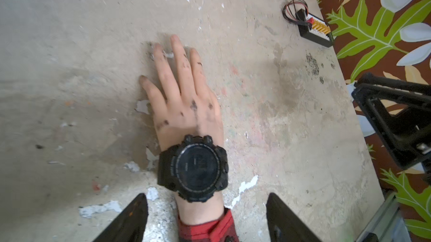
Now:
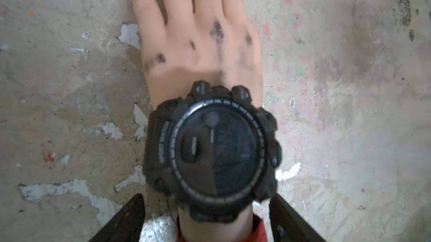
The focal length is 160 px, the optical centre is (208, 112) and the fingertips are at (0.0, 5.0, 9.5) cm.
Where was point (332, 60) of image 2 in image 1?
[269, 103]
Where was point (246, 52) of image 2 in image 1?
[209, 113]
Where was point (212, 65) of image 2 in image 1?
[192, 123]
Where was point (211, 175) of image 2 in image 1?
[195, 180]
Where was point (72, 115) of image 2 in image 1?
[110, 159]
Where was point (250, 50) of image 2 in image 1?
[212, 111]
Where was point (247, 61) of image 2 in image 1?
[211, 117]
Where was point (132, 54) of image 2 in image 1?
[144, 117]
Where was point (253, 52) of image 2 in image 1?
[214, 111]
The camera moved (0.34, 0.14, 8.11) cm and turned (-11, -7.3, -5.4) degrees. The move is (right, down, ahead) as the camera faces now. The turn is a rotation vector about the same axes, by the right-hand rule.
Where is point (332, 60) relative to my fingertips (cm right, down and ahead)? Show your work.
In image 1: (269, 103)
Lens distortion: small
Without the rotation = (269, 103) rotated by (11, 7.3, 5.4) degrees = (298, 77)
Shift in x = 298 - 332 = -34 px
Pixels from centre = 298 - 208 = 90 px
Depth = (focal length · move right - pixels from centre · move ahead) / shift = (160 · 0.34 - 90 · 8.11) / (-34) = (54.4 - 729.9) / (-34) = -675.5 / (-34) = 19.9 cm
Right of the camera ≈ 15.4 cm
Down from the camera ≈ -6.1 cm
From the fingertips = (right, down, depth) - fingertips = (15.4, -6.1, 19.9) - (0.0, 5.0, 9.5) = (15.4, -11.1, 10.4) cm
If I closed now, would that point be between the fingertips? no
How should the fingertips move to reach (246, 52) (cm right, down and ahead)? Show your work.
In image 1: (209, 113)
Lens distortion: small, but non-square pixels can throw off triangulation
Depth ≈ 9.7 cm
Right of the camera ≈ 2.3 cm
Down from the camera ≈ -3.4 cm
From the fingertips = (right, down, depth) - fingertips = (2.3, -3.4, 9.7) - (0.0, 5.0, 9.5) = (2.3, -8.4, 0.2) cm
If I closed now, would that point be between the fingertips? no
